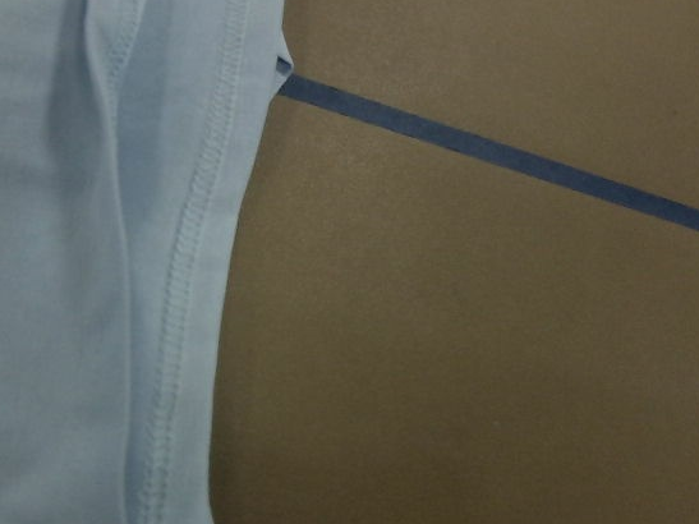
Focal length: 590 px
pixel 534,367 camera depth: 206 millimetres.
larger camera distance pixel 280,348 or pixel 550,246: Pixel 550,246.
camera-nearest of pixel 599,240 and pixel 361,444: Pixel 361,444.
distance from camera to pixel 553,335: 213 millimetres.
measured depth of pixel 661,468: 210 millimetres.
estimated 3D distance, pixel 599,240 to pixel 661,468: 85 millimetres.
